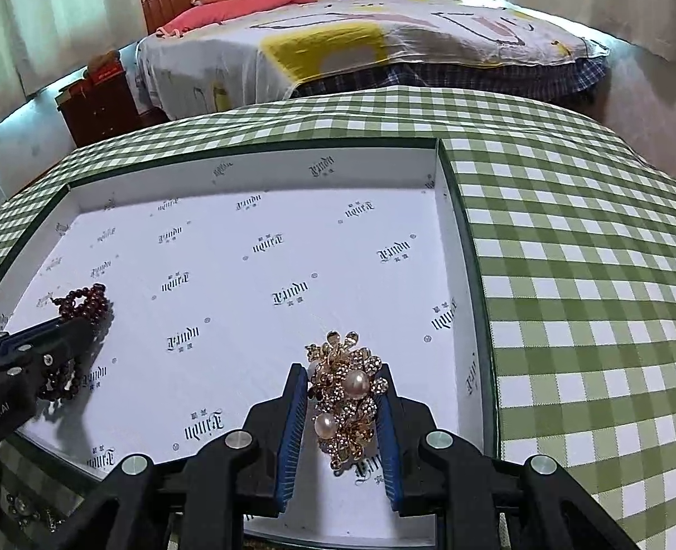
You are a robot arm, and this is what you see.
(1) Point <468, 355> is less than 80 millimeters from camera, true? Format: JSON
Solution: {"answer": false}
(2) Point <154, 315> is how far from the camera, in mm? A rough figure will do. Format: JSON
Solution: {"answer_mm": 171}
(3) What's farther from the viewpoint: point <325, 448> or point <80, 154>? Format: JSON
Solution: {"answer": "point <80, 154>"}
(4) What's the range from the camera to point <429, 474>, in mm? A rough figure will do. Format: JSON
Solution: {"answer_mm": 66}
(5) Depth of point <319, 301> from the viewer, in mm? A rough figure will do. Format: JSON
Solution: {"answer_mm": 167}
